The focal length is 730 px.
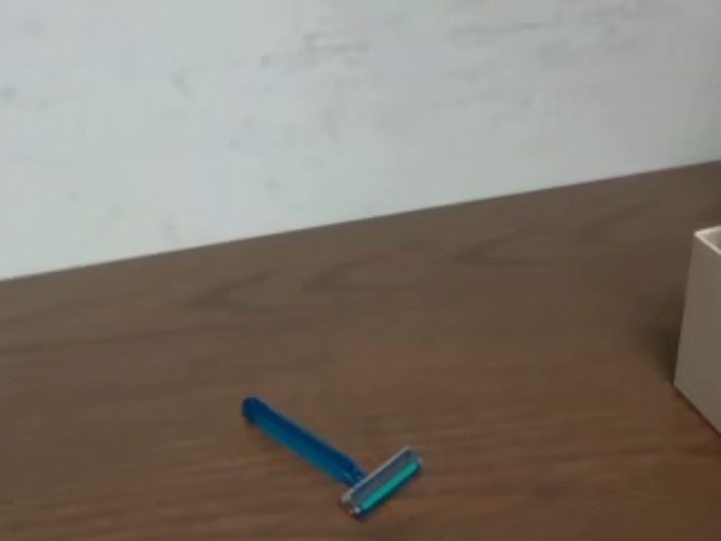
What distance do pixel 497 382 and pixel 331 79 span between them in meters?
0.283

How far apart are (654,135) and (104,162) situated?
0.458 meters

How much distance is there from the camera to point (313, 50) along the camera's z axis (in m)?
0.558

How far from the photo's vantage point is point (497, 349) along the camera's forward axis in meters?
0.436

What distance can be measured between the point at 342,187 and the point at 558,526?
365 mm

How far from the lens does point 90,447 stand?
39.2 centimetres

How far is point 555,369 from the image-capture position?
0.411 m

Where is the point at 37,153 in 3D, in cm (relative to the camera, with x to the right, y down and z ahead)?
(-24.2, -8.7, 55.8)

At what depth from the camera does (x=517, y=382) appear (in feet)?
1.325

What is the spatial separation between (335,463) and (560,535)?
0.110m

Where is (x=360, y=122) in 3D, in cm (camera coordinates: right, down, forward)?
(0.0, -11.7, 58.7)

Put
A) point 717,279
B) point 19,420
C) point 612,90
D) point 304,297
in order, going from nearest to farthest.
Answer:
1. point 717,279
2. point 19,420
3. point 304,297
4. point 612,90

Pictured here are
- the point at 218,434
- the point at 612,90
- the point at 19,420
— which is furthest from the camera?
the point at 612,90

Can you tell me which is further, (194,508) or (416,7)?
(416,7)

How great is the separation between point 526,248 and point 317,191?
17.7 centimetres

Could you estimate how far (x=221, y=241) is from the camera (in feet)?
2.016

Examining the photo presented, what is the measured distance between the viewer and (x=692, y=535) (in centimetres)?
29.7

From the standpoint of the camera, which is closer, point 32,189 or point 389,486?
point 389,486

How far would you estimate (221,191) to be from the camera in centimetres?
59.5

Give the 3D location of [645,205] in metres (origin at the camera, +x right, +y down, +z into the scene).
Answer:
(0.234, -0.053, 0.595)

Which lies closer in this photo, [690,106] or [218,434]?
[218,434]

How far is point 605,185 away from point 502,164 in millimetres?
97

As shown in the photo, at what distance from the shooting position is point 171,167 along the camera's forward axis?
57.9 centimetres
